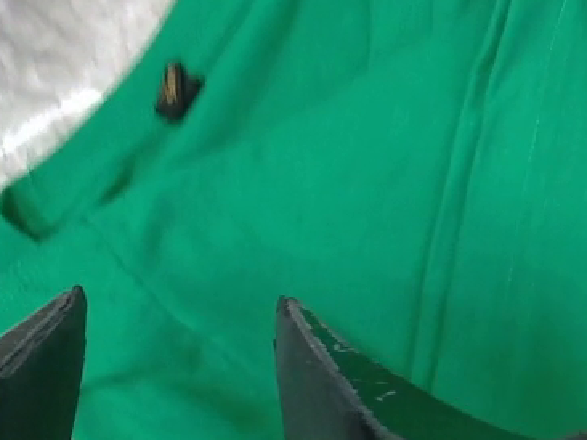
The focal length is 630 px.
[INFO] the green t-shirt at (464, 166) offset from gripper (L/R): 3 inches to the right
[INFO] forward reach from fingertips to the green t-shirt at (464, 166): 2 inches
